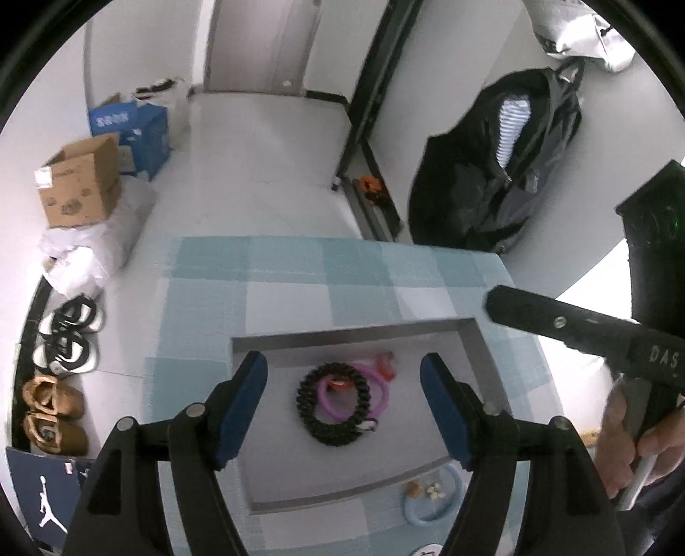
[request] The spot at (224, 386) vs the spot at (224, 103): is the first one nearer the camera? Reply YES or NO.
[reply] YES
[request] The spot at (522, 175) vs the spot at (408, 123): is the first one nearer the camera? Reply YES or NO.
[reply] YES
[request] The spot at (449, 348) vs the spot at (516, 240): is the first one nearer the camera? Reply YES or NO.
[reply] YES
[request] How far do you reckon the spot at (408, 123) is from the spot at (400, 100)? Round it. Say it as you would aloud.
[reply] sixteen centimetres
[request] How far are the spot at (516, 240) and the spot at (224, 103) from each other? Round it. Say it as you would aloud.
[reply] two hundred centimetres
